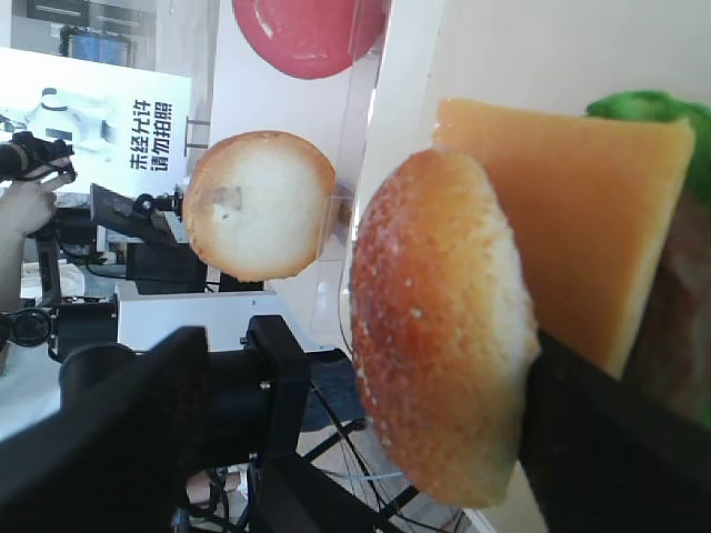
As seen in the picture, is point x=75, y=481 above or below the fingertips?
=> below
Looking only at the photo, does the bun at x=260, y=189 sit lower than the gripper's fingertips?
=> no
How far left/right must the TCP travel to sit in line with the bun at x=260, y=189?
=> left: 6 cm
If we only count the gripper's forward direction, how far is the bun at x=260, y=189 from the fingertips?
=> approximately 20 cm
